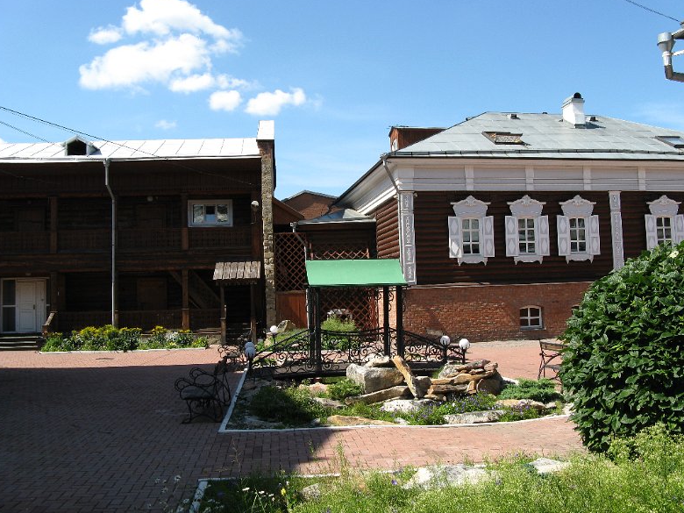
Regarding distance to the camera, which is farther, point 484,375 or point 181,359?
point 181,359

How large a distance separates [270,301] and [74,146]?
9977 millimetres

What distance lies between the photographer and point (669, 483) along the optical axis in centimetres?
413

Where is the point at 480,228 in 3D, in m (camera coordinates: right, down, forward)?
(4.38, -0.89, 19.66)

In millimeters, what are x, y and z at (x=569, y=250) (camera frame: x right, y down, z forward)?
(7400, -200, 20182)

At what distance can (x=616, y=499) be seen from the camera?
4.13m

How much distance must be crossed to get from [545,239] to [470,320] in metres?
3.70

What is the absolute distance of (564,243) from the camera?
20151 mm

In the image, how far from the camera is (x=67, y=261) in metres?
22.3

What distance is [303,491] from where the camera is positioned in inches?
213

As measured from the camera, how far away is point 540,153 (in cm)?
1989

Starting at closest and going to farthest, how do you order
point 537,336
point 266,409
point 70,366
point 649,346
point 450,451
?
point 649,346 < point 450,451 < point 266,409 < point 70,366 < point 537,336

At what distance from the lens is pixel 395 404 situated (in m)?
9.94

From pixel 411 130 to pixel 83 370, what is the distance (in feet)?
48.1

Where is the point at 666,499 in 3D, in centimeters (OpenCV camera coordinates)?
(208, 156, 398)

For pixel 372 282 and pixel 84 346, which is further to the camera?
pixel 84 346

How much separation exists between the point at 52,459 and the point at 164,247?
1577 centimetres

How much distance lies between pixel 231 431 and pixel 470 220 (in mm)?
12963

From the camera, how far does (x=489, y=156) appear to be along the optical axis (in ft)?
63.4

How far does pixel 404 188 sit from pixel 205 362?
7834 millimetres

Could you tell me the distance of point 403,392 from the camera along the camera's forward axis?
10492 millimetres

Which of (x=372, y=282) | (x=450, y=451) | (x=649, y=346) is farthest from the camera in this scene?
(x=372, y=282)

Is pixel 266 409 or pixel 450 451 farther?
pixel 266 409
